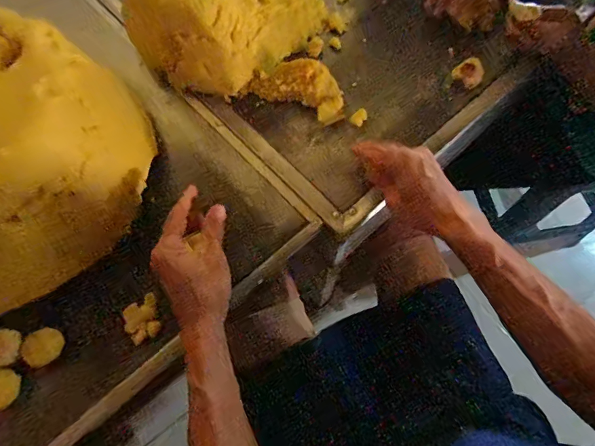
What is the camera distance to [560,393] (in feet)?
1.288

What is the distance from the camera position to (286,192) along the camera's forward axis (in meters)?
0.493

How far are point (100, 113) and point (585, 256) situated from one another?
147.8cm

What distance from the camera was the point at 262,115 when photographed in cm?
54.0

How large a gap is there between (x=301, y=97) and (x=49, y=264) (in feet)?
1.172

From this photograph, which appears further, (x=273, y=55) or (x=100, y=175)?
(x=273, y=55)

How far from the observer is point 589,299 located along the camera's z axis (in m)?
1.304

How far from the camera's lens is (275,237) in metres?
0.481

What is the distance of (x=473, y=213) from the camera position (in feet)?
1.328

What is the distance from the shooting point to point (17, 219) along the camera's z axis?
36.0cm

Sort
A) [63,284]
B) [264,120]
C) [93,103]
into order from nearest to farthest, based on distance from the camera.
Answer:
[63,284] → [93,103] → [264,120]

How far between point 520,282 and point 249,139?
1.211ft

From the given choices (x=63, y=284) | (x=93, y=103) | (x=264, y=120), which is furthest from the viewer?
(x=264, y=120)

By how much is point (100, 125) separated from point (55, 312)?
197 mm

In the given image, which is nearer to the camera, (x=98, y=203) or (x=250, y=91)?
(x=98, y=203)

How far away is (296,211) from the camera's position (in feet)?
1.586

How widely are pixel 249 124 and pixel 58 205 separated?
0.830 ft

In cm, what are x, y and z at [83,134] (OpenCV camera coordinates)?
(-22.3, -9.3, 40.8)

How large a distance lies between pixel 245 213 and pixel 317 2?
376 millimetres

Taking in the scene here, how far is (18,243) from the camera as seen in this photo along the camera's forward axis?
357 mm

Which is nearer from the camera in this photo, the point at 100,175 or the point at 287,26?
the point at 100,175

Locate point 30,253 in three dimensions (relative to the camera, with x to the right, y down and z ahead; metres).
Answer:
(-0.241, 0.026, 0.362)

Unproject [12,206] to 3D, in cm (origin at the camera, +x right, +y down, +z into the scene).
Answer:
(-25.6, -1.6, 35.9)
